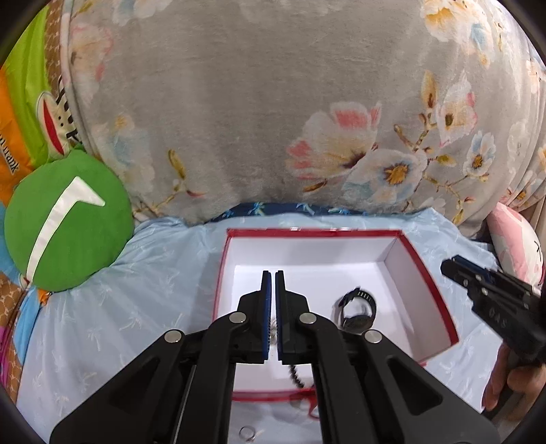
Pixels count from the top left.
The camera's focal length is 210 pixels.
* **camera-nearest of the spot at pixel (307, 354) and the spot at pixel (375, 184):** The spot at pixel (307, 354)
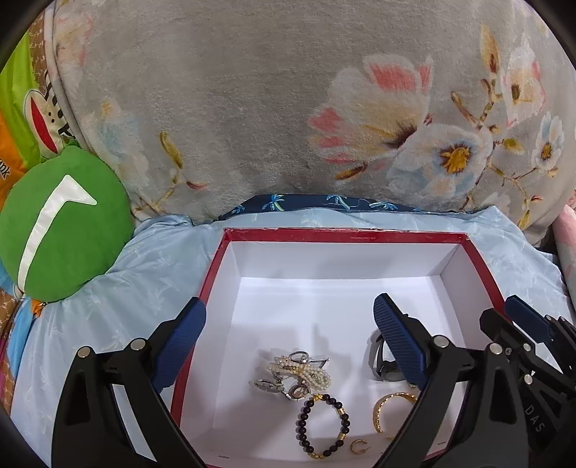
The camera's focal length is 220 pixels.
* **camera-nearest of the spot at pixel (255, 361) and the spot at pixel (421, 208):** The spot at pixel (255, 361)
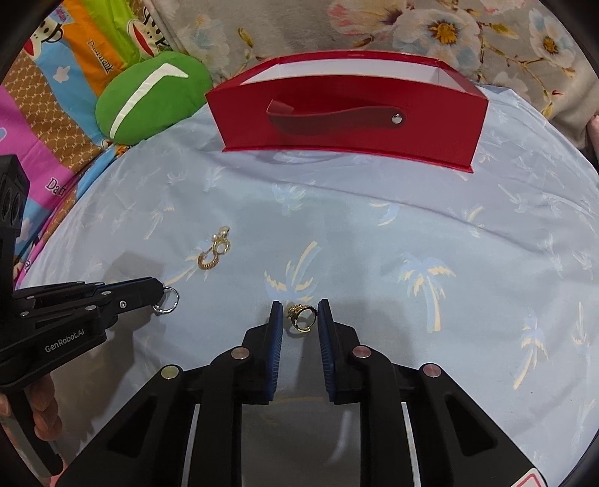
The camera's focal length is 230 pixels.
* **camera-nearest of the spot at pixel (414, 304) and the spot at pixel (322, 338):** The spot at pixel (322, 338)
